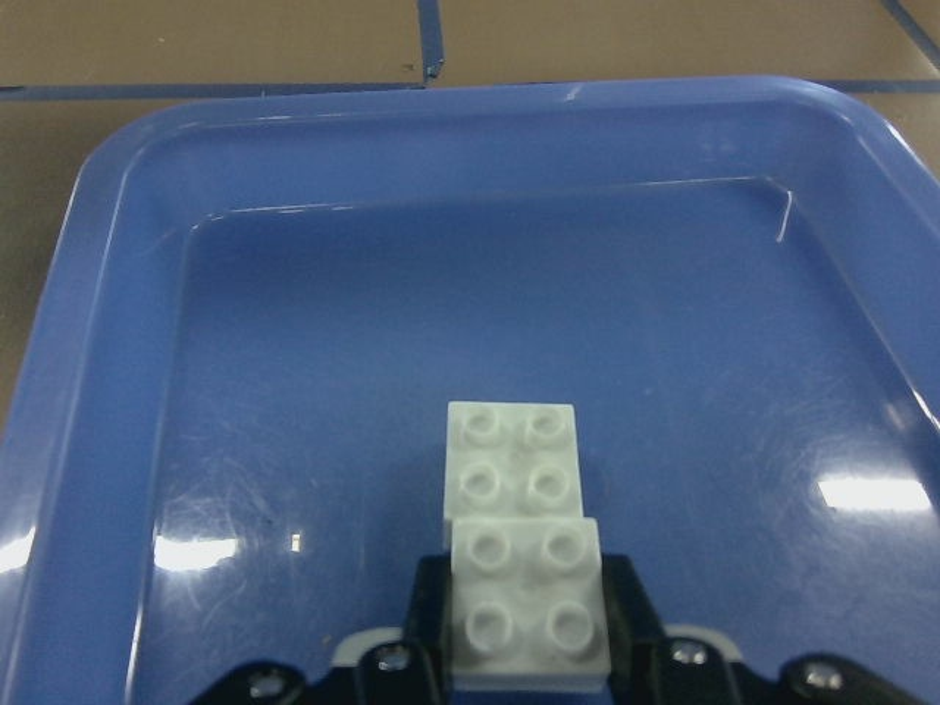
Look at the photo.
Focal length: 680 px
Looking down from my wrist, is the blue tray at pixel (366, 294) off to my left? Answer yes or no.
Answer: yes
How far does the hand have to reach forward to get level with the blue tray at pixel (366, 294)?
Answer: The blue tray at pixel (366, 294): 6.6 cm.
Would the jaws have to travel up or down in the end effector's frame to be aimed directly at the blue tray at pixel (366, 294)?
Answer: You'd move up.
